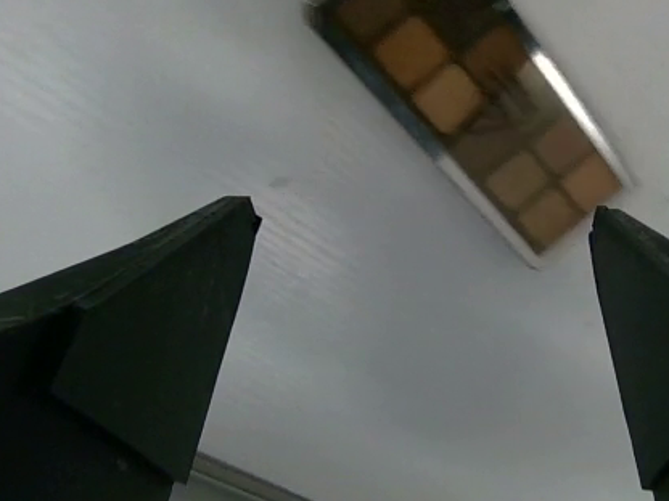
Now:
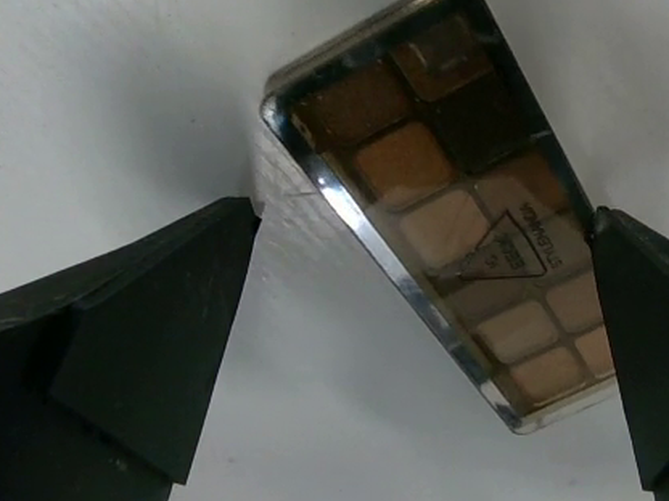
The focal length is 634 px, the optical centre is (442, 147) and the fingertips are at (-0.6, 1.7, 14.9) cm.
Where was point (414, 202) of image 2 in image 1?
[422, 81]
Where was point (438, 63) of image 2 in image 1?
out of view
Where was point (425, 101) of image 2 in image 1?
out of view
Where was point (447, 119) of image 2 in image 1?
[434, 9]
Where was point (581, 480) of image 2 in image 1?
[590, 322]
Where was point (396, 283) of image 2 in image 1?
[422, 149]
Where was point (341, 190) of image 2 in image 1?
[373, 76]
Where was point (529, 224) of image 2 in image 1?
[508, 80]
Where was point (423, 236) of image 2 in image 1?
[433, 109]
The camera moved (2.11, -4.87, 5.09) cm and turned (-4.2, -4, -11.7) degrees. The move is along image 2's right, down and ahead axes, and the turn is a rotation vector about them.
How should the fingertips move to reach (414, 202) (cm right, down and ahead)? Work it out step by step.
Match in image 1: (422, 81)
Lens distortion: small
With the camera's turn undone = (422, 81) rotated by (4.2, 4, 11.7) degrees = (485, 36)
Shift in y = 36 − 202 = -166 px
Pixels from centre = 36 − 147 = -111 px
Depth = (focal length × move down − pixels from centre × move ahead) ÷ shift = (634 × (-4.87) − (-111) × 5.09) ÷ (-166) = (-3087.58 − (-564.99)) ÷ (-166) = -2522.59 ÷ (-166) = 15.2 cm
Right of the camera = (x − centre x) × depth ÷ focal length = (414 − 442) × 15.2 ÷ 634 = -0.7 cm
Down from the camera = (y − centre y) × depth ÷ focal length = (202 − 147) × 15.2 ÷ 634 = 1.3 cm
From the fingertips = (right, down, depth) − fingertips = (-0.7, 1.3, 15.2) − (-0.6, 1.7, 14.9) = (-0.1, -0.4, 0.3) cm
Would the fingertips close on that exact spot? yes
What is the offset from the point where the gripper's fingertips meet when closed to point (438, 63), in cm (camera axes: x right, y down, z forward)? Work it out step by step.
Match in image 1: out of view, so can't triangulate
Depth by eye ≈ 13.4 cm
Right of the camera = (x − centre x) × depth ÷ focal length = (438 − 442) × 13.4 ÷ 634 = -0.1 cm
Down from the camera = (y − centre y) × depth ÷ focal length = (63 − 147) × 13.4 ÷ 634 = -1.8 cm
From the fingertips = (right, down, depth) − fingertips = (-0.1, -1.8, 13.4) − (-0.6, 1.7, 14.9) = (0.5, -3.5, -1.5) cm
Would the fingertips close on that exact spot? no
